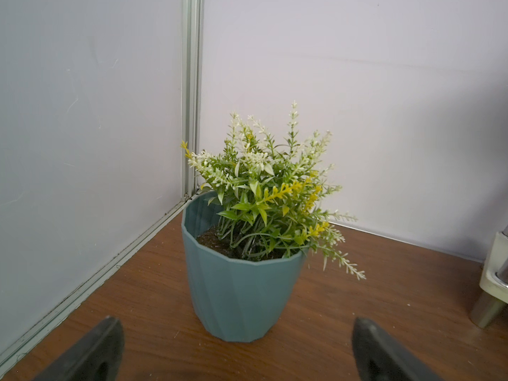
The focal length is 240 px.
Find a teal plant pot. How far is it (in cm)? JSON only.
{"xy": [241, 291], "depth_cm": 21.0}
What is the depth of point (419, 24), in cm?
36.7
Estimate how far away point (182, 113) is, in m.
0.520
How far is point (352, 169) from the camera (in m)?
0.471
